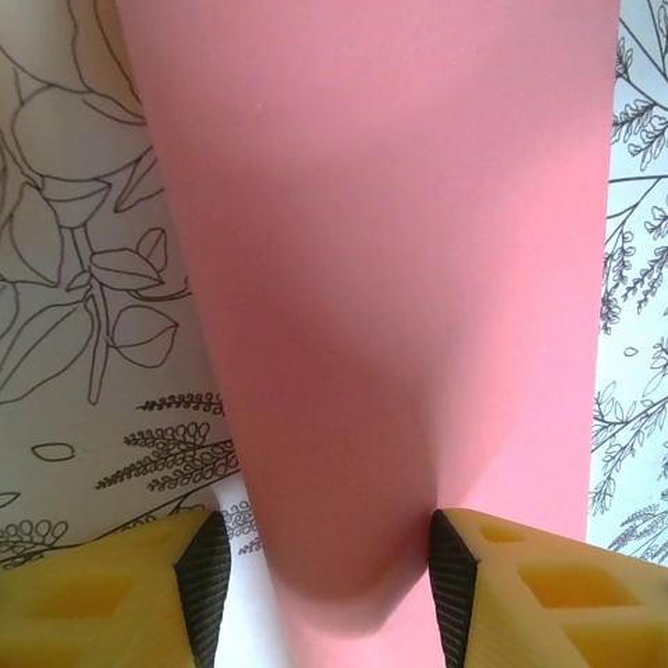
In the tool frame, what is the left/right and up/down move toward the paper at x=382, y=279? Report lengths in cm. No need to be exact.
right 1, then up 4
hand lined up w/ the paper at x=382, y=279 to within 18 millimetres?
No.
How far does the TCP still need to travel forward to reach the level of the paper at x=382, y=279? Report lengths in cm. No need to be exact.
1
